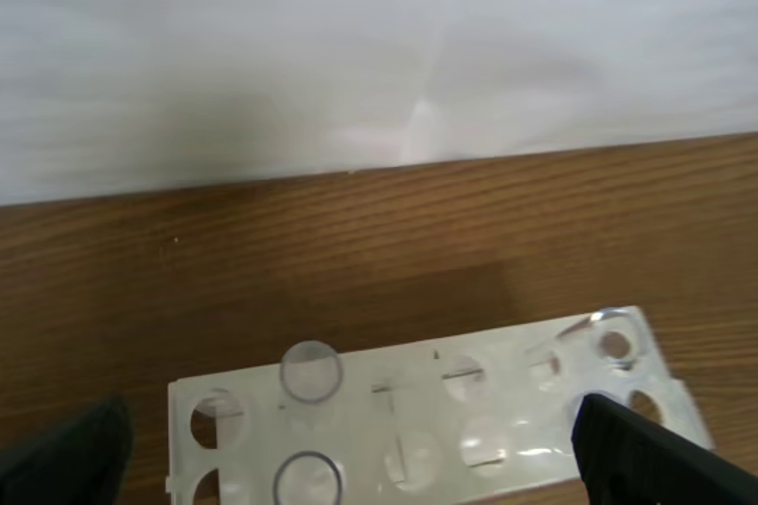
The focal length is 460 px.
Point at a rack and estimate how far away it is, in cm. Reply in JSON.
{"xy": [473, 420], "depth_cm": 15.7}
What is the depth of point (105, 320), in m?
0.251
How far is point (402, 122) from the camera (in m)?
0.276
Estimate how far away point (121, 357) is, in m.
0.243
